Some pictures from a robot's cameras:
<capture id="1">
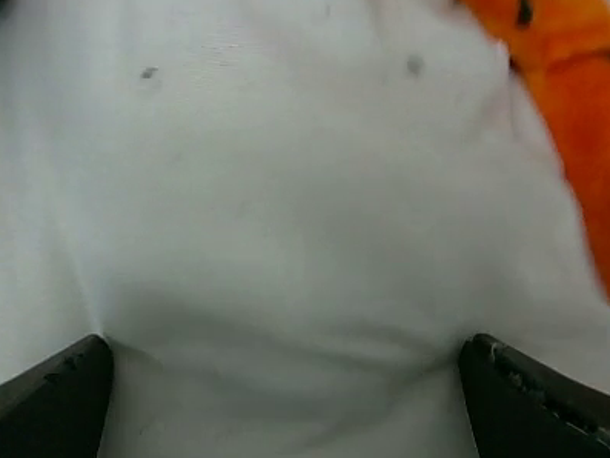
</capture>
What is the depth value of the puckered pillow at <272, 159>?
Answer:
14.1 centimeters
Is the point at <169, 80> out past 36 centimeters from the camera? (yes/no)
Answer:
no
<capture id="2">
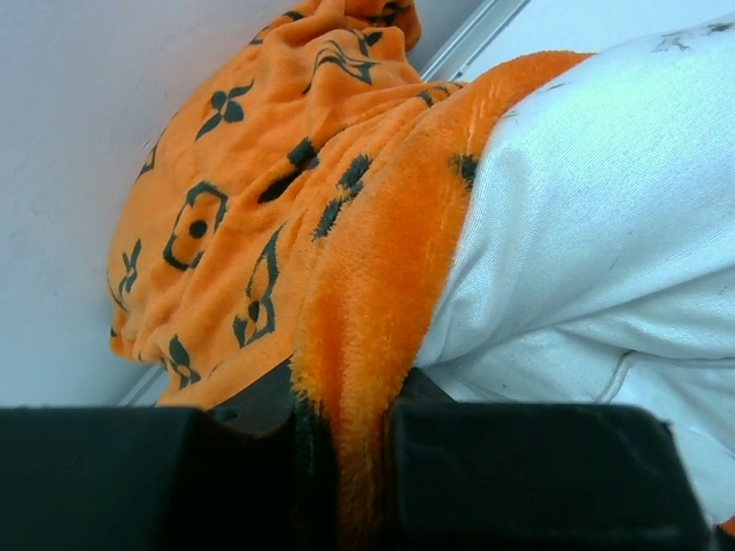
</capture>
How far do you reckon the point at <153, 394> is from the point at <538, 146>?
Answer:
55.0 centimeters
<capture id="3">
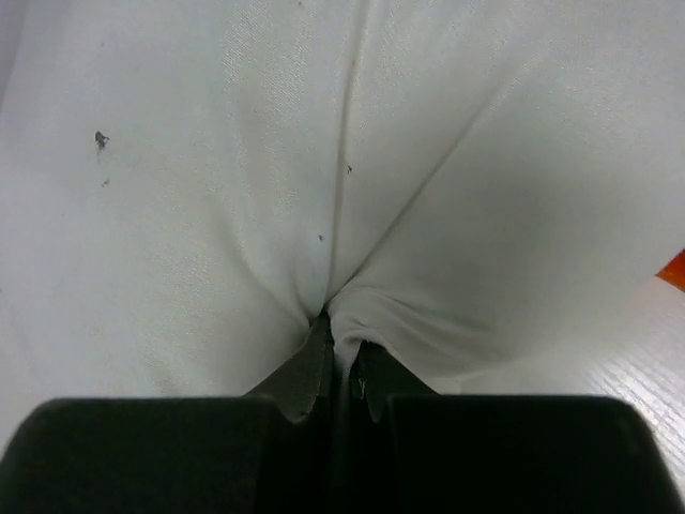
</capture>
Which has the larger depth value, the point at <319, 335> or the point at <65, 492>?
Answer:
the point at <319, 335>
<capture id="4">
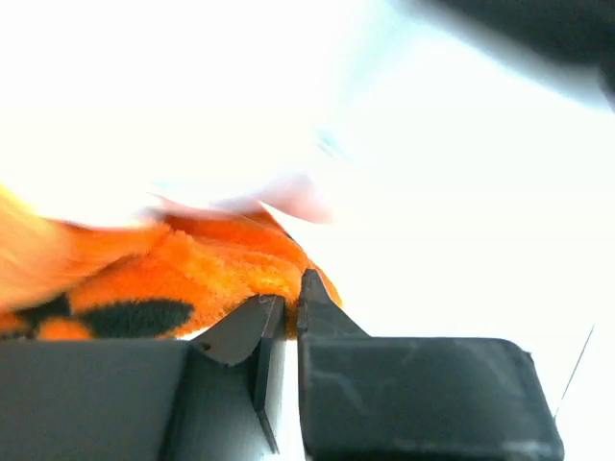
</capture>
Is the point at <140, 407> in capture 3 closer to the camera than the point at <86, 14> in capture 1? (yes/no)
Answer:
yes
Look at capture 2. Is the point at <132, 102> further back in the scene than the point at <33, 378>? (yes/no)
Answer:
no
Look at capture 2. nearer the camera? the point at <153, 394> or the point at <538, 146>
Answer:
the point at <538, 146>
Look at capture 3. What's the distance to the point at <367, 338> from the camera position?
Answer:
11.9 centimeters
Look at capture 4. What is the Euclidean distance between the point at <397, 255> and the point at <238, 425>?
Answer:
26.2 centimeters
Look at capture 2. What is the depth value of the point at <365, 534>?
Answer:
7.1 centimeters
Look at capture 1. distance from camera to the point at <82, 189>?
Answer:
14.6 centimeters
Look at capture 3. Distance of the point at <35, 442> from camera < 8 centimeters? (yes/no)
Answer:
yes
